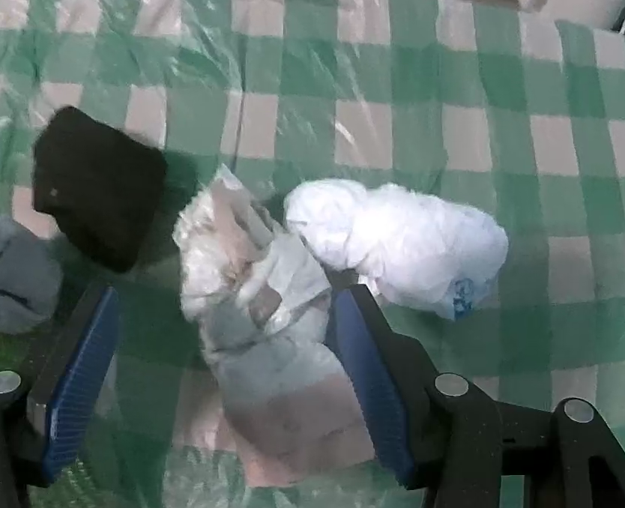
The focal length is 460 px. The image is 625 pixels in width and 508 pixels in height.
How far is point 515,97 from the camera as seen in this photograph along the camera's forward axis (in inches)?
9.24

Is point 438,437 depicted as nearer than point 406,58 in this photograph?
Yes

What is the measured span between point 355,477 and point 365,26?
0.226 metres

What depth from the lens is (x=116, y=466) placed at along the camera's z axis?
178 millimetres

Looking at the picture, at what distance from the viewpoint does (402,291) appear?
6.99 inches

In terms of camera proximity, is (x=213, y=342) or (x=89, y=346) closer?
(x=89, y=346)

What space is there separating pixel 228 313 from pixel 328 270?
0.190 ft

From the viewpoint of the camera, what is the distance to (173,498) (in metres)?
0.176

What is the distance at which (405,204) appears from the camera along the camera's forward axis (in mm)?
180

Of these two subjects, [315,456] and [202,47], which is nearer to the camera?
[315,456]

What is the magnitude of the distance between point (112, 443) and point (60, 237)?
102 millimetres

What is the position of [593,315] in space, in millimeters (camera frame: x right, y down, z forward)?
(150, 38, 212)

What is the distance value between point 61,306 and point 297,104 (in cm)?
15.5

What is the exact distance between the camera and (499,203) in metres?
0.225

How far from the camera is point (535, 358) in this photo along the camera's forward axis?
0.207 metres

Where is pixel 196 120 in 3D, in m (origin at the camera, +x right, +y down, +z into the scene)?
(-0.058, -0.068, 0.222)

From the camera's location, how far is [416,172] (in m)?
0.226

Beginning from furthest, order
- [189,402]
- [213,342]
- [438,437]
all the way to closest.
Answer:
1. [189,402]
2. [213,342]
3. [438,437]

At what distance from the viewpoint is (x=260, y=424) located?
0.528ft

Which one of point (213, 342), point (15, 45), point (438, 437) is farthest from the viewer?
point (15, 45)

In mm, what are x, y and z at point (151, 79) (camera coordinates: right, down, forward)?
(-85, -92, 223)

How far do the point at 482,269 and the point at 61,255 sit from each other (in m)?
0.189

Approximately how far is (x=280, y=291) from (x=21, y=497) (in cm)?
11.9
